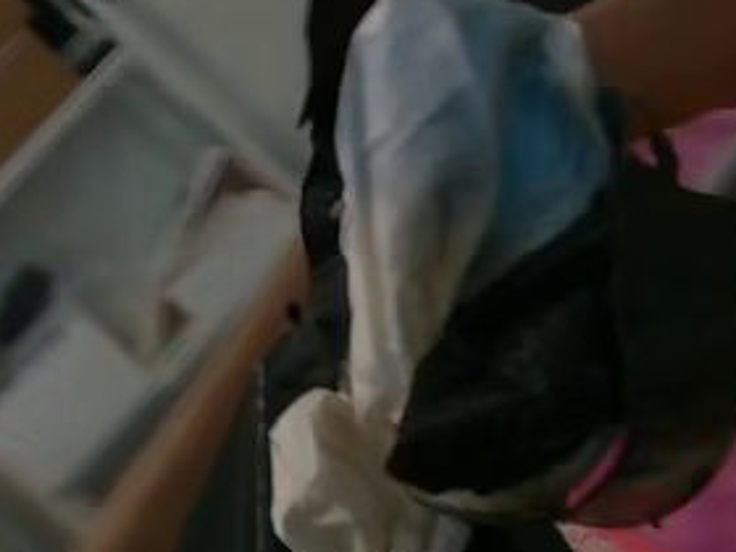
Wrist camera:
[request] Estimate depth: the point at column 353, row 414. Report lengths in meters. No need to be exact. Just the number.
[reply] 0.08
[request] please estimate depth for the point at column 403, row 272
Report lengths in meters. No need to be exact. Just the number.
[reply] 0.07
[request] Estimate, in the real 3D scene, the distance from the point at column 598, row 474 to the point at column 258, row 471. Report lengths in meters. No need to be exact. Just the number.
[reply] 0.02
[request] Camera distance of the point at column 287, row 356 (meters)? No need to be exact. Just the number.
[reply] 0.09
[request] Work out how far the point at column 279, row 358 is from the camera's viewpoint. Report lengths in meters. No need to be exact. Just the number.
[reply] 0.09
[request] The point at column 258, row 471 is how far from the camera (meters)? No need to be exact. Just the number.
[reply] 0.08
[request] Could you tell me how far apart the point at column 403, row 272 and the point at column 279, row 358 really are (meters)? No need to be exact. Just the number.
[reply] 0.02
